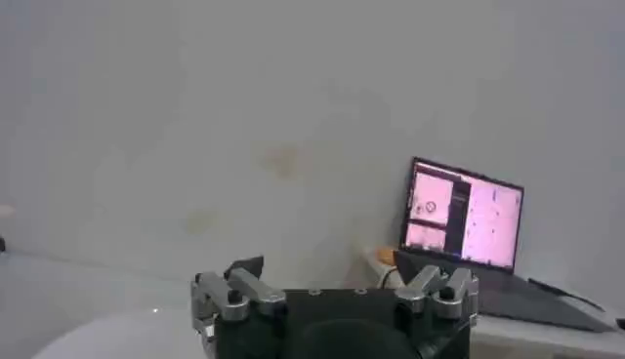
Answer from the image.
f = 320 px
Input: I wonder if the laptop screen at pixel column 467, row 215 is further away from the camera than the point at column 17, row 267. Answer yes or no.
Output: yes
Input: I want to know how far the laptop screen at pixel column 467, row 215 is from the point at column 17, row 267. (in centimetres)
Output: 98.9 cm
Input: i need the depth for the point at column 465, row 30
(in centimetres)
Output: 78.2 cm
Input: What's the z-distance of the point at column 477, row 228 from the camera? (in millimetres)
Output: 823 mm
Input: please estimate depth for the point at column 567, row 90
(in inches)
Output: 34.5 in
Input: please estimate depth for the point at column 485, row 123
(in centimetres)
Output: 83.3 cm
